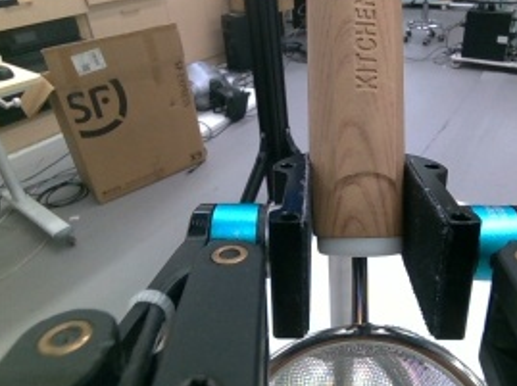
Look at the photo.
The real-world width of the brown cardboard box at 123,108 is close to fifty-three centimetres.
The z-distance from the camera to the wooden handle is ten centimetres.
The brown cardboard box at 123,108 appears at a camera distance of one hundred seventy centimetres.
